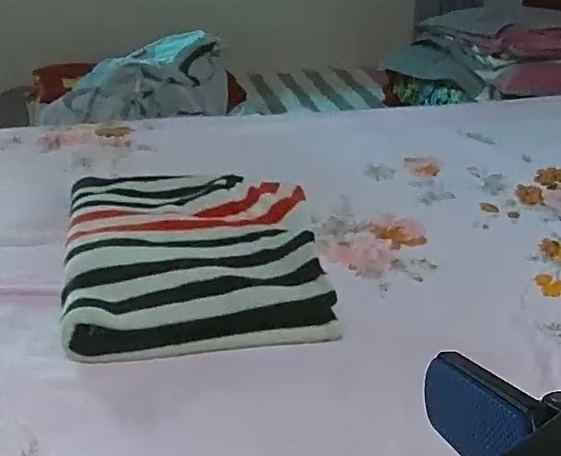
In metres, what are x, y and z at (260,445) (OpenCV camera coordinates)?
(-0.011, 0.143, 0.415)

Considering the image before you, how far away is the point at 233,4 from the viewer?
7.273 feet

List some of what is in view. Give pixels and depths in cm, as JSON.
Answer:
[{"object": "bed", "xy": [390, 435], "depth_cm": 42.2}]

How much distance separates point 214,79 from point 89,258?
142.5 centimetres

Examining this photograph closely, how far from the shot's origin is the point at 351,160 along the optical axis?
0.851 metres

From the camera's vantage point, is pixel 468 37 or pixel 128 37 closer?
pixel 468 37

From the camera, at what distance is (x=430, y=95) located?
1768 mm

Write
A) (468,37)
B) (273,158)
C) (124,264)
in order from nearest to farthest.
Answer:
(124,264), (273,158), (468,37)

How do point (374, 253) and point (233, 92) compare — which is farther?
point (233, 92)

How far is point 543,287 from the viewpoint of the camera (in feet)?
1.889

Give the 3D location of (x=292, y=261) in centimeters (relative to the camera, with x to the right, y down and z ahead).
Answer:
(1.0, 2.7, 53.3)

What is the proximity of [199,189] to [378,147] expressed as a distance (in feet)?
1.007

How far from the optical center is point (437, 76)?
5.558ft

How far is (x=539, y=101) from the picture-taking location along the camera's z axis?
1046mm

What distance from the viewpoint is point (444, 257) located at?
2.075 feet

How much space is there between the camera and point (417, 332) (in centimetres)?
52.6

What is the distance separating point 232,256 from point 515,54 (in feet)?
4.059

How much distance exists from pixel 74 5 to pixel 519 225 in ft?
6.170
